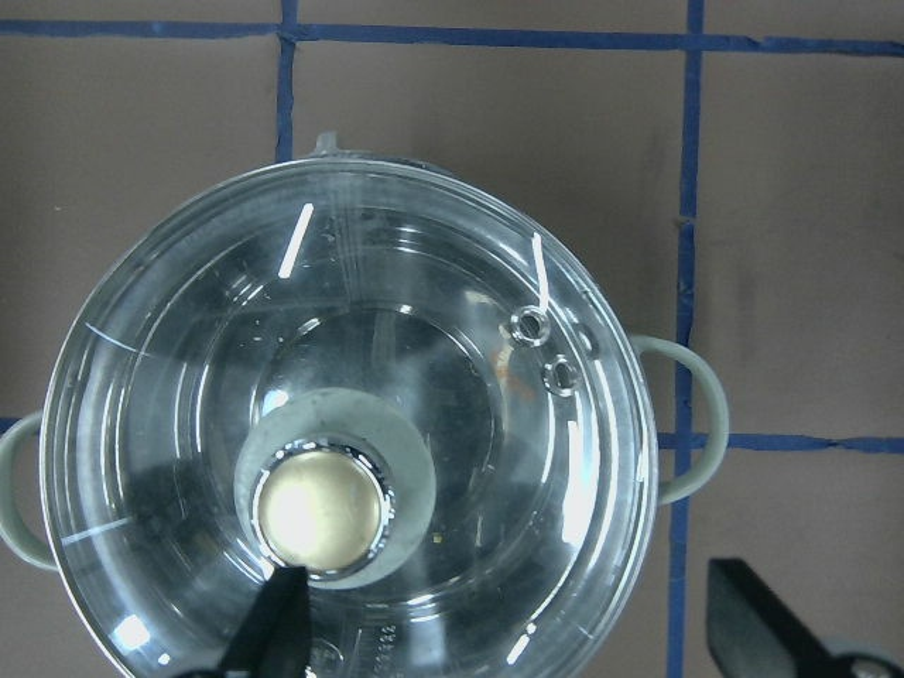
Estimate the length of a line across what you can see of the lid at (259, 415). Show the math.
Real span ~ 23.6 cm
Edge pixels: (47, 415), (650, 415)
Apparent span = 650 - 47 = 603 px
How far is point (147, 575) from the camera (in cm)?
27.5
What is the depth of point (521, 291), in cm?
28.5
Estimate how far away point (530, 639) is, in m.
0.273
